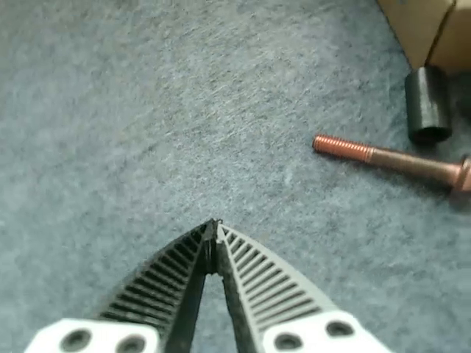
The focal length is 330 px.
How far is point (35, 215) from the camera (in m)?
0.215
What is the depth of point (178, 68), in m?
0.228
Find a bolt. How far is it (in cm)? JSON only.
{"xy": [389, 157], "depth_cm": 15.5}
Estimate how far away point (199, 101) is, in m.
0.211
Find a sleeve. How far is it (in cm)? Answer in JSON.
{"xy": [428, 103], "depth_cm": 15.5}
